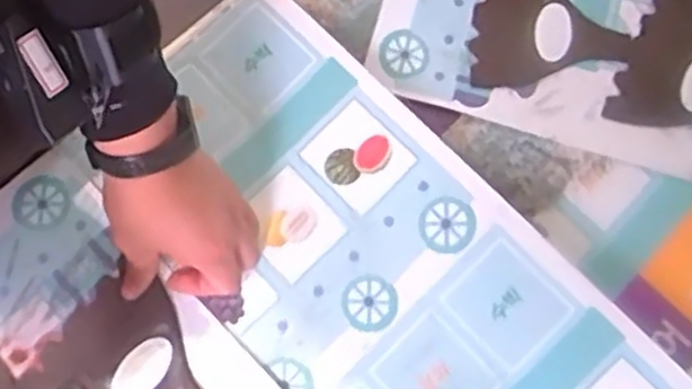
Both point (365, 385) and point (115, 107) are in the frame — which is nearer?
point (115, 107)

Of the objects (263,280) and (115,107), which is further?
(263,280)

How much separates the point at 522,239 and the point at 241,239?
0.20 m

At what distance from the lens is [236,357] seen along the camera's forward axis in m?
0.58

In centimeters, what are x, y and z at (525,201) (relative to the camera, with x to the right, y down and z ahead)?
(13.3, 0.4, 62.8)

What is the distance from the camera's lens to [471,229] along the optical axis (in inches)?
23.68

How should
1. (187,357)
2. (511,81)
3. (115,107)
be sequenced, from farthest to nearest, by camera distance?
1. (511,81)
2. (187,357)
3. (115,107)

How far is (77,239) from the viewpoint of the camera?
0.59 meters

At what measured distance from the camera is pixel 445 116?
0.65m

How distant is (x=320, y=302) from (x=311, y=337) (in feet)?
0.08

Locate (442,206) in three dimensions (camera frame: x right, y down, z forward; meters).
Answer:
(0.069, 0.008, 0.607)

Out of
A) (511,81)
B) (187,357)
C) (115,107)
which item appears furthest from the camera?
(511,81)

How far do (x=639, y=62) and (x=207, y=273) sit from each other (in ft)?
1.25

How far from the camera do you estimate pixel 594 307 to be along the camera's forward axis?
0.59 m

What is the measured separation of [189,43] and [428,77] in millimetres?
190

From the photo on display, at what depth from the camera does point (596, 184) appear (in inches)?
25.08

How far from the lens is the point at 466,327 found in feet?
1.95

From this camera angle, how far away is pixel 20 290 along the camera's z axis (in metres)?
0.58

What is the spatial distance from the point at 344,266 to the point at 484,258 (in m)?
0.10

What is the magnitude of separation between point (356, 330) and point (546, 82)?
0.24 meters

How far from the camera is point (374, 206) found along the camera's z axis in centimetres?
61.5

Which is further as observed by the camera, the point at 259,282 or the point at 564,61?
the point at 564,61

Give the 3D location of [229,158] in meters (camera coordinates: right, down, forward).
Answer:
(-0.089, -0.028, 0.625)
